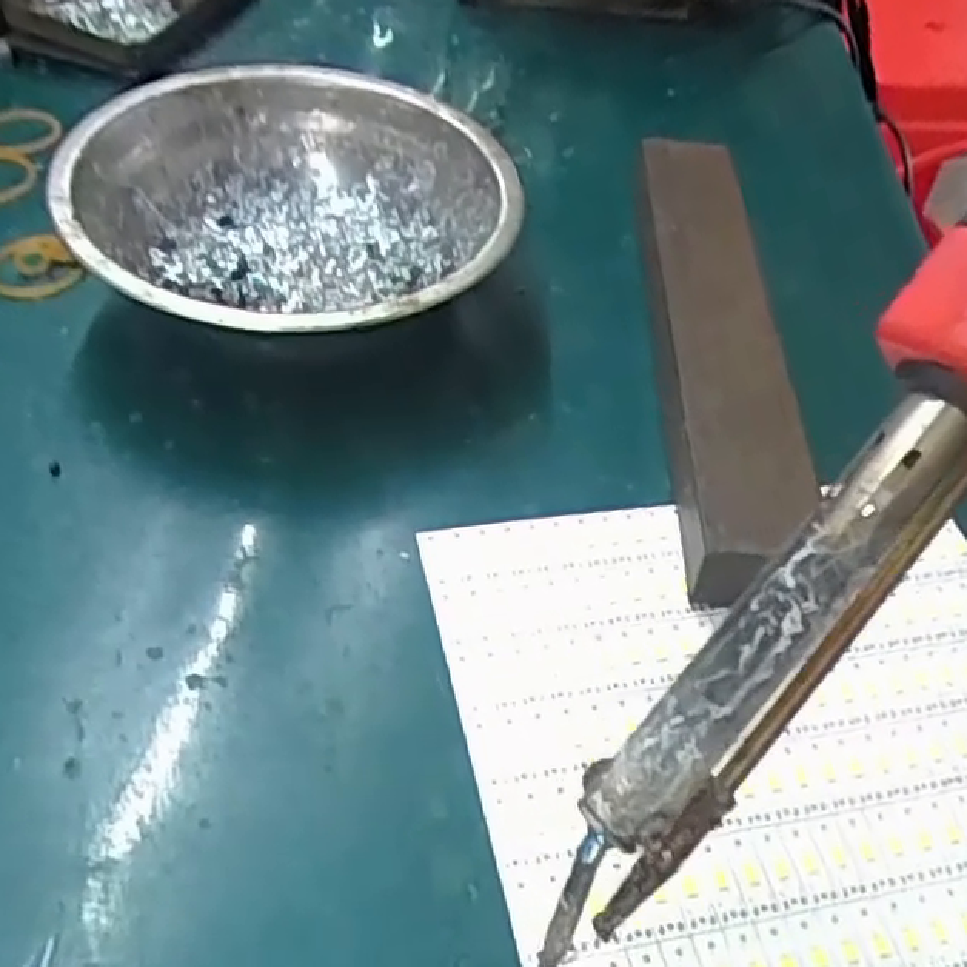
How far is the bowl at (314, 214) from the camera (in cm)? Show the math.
Edge pixels: (47, 202), (525, 202)
Actual size ≈ 14.0 cm
Size in pixels = 525 - 47 = 478 px
Focal length ≈ 1040 px
Distance = focal length · actual size / size in pixels = 1040 · 14.0 / 478 = 30.5 cm
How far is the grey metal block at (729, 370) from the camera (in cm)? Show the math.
Edge pixels: (661, 137), (729, 606)
Actual size ≈ 13.9 cm
Size in pixels = √((729 - 661)² + (606 - 137)²) = 474 px
Distance = focal length · actual size / size in pixels = 1040 · 13.9 / 474 = 30.5 cm
